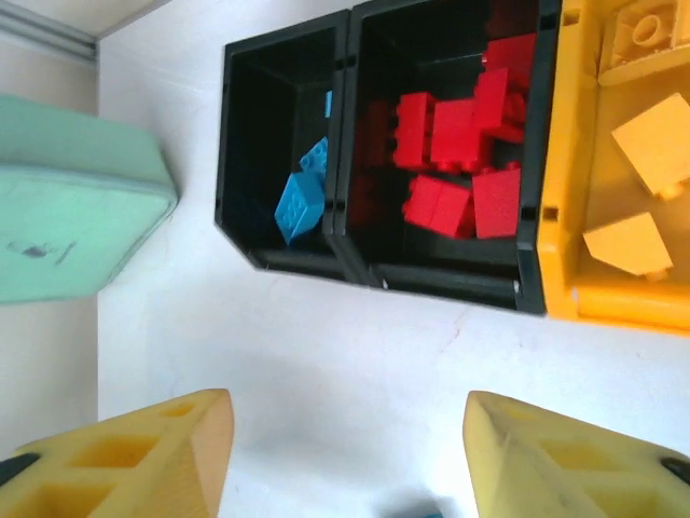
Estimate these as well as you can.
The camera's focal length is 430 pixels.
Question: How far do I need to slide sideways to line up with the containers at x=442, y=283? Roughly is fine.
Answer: It comes to 6 centimetres right.

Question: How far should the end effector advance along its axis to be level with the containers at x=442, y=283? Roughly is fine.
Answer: 16 centimetres forward.

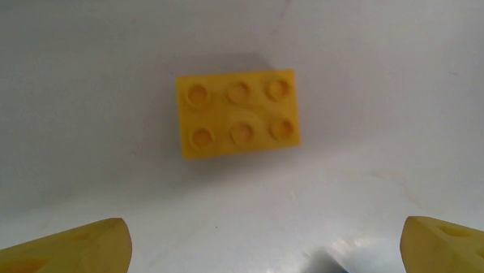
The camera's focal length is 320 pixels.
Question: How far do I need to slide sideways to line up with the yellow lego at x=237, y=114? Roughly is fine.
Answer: It comes to 1 centimetre left.

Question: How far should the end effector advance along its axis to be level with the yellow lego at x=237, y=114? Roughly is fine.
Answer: 4 centimetres forward.

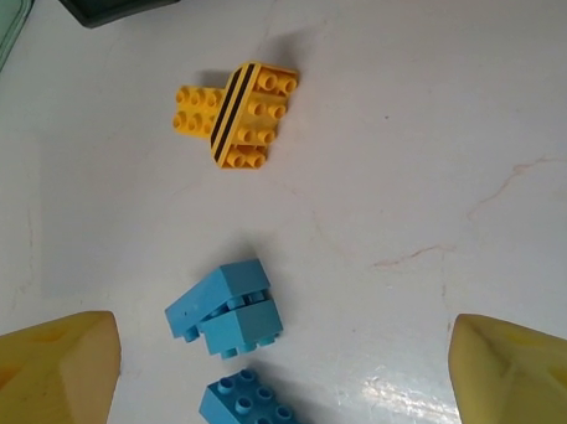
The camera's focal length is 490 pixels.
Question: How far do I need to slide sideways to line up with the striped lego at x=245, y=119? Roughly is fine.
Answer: It comes to 2 centimetres left.

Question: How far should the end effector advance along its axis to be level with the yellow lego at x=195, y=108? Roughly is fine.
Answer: 22 centimetres forward.

